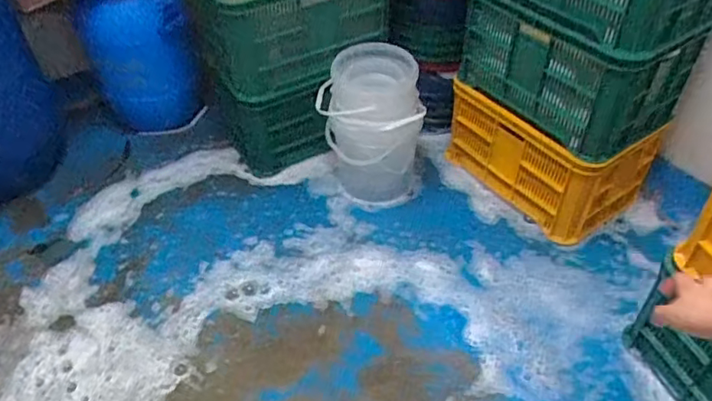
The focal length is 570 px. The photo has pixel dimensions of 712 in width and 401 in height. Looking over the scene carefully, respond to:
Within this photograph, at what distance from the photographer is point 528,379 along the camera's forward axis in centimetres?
133.0

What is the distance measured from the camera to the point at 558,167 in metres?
1.495

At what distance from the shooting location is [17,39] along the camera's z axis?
5.312 ft

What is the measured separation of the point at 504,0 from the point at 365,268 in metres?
0.769

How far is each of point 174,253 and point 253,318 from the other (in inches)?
12.98

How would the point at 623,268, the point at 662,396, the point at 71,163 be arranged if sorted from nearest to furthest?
1. the point at 662,396
2. the point at 623,268
3. the point at 71,163

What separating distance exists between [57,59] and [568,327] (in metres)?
1.618

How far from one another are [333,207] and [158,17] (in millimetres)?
749

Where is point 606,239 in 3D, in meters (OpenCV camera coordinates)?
(0.710, 0.112, 1.624)

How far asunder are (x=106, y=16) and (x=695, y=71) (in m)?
1.575

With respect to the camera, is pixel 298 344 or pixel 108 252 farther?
pixel 108 252

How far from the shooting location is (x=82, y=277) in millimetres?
1545

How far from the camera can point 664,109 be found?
1.412 m

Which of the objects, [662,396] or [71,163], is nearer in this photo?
[662,396]

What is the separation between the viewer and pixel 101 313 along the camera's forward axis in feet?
4.801

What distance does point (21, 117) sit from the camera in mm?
1676

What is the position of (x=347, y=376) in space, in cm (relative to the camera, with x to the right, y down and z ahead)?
(-1.9, 41.1, 134.2)

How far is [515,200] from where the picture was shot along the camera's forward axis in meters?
1.715

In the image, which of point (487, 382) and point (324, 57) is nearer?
point (487, 382)

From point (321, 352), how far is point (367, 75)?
0.743 m

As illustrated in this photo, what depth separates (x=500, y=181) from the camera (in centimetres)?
172.3

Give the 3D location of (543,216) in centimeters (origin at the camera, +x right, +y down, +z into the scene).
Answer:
(53.5, 4.7, 163.3)

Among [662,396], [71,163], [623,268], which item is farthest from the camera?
[71,163]
